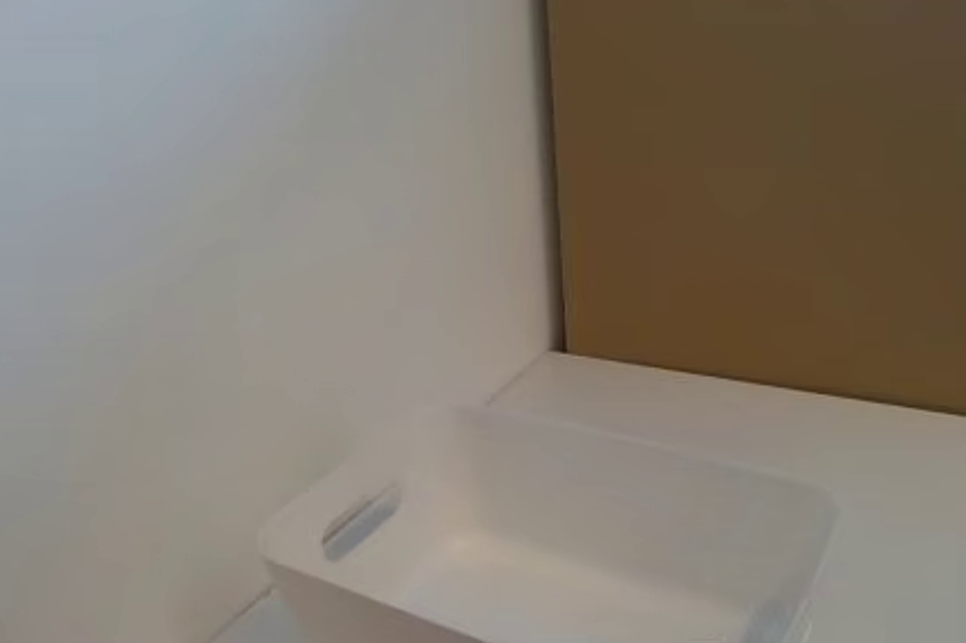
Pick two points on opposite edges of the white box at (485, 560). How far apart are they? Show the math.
Physical span: about 31.6 cm
Endpoints: (270, 568), (823, 549)
Apparent span = sqrt((823 - 270)^2 + (568 - 549)^2) = 553 px
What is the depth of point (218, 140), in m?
0.539
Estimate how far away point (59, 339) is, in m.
0.468
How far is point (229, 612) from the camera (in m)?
0.615
